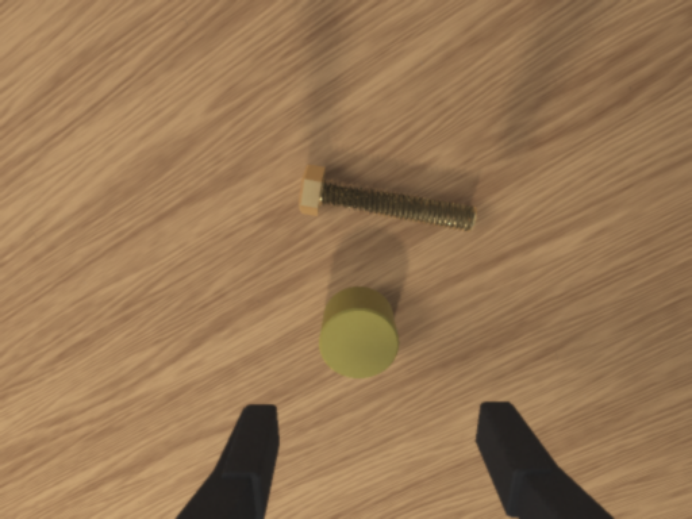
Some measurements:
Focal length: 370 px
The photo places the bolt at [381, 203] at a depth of 158 millimetres.
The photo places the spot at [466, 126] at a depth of 161 millimetres.
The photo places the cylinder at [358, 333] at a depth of 163 millimetres.
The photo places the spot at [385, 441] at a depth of 214 millimetres.
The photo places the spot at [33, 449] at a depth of 221 millimetres.
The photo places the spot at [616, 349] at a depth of 193 millimetres.
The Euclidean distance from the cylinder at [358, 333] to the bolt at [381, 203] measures 57 millimetres.
